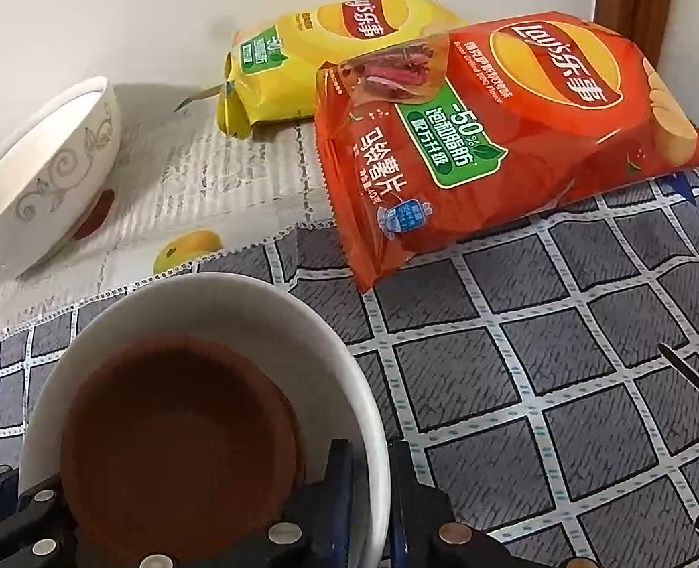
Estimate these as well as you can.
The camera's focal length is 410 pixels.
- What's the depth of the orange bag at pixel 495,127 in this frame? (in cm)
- Looks like 14.5 cm.
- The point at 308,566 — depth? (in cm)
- 6.4 cm.
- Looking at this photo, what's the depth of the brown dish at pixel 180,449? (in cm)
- Roughly 11.5 cm.
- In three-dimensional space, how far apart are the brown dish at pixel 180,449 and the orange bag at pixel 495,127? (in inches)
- Roughly 6.3 in.
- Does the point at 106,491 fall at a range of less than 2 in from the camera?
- No
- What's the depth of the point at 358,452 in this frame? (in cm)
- Maybe 9.7 cm.
